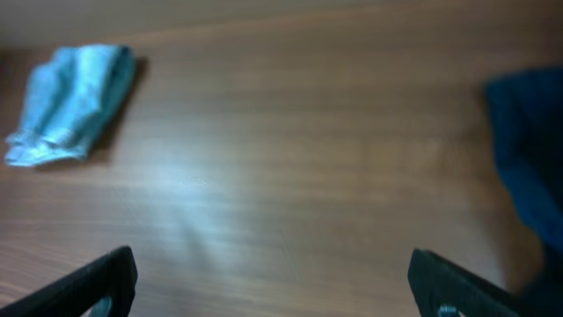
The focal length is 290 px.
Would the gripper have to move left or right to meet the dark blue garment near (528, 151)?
Right.
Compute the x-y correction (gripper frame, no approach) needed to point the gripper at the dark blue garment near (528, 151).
12.4 inches to the right and 2.8 inches down.
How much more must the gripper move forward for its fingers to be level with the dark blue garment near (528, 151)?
About 10.3 inches.
